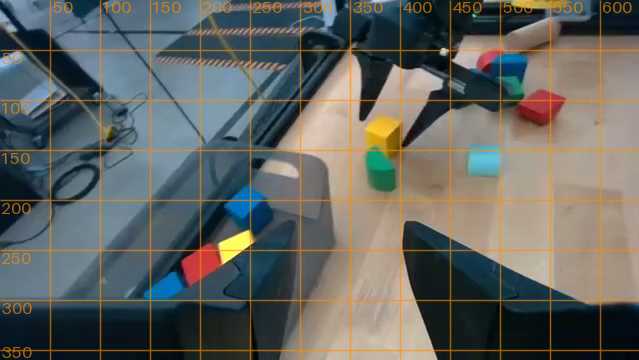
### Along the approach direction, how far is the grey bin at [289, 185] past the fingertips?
about 0.185 metres

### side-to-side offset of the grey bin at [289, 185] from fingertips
left 0.040 metres

